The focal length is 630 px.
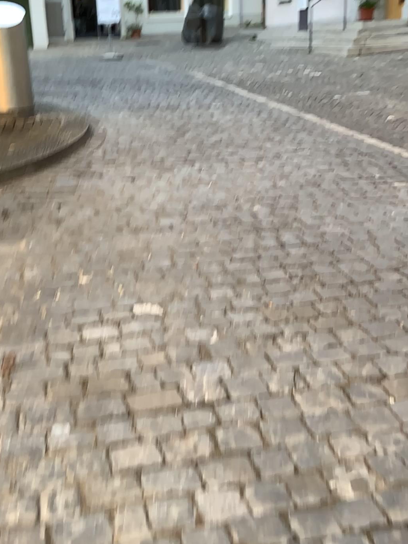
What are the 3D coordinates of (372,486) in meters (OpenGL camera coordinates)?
(0.49, -0.63, -1.92)

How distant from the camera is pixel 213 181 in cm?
477

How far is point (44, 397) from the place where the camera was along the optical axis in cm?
222

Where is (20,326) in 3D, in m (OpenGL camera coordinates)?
(-0.79, -0.23, -2.67)

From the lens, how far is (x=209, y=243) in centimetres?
364

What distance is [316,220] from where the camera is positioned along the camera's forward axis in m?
4.08

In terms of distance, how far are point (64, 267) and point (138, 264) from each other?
39cm

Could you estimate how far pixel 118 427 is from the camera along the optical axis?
2100 millimetres

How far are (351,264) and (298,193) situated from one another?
1250 millimetres

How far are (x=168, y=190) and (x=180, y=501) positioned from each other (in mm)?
2991

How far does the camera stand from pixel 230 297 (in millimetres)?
3029

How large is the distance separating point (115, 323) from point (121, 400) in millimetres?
565

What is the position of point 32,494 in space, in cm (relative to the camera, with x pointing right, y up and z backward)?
(-48, -63, -180)

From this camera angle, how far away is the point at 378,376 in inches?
97.0

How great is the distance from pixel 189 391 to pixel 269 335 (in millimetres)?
543

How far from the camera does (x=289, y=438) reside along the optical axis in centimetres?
209

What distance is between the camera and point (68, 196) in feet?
14.1
